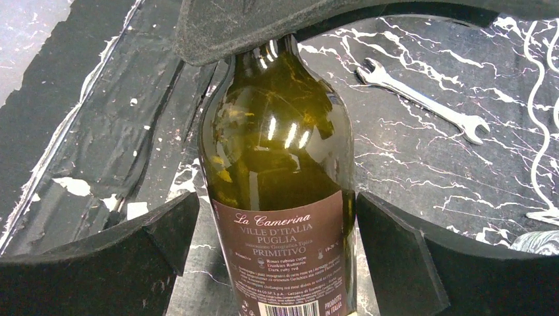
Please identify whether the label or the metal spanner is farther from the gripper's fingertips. metal spanner
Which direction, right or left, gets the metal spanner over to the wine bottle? left
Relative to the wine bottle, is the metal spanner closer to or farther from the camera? farther
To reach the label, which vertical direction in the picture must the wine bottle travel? down
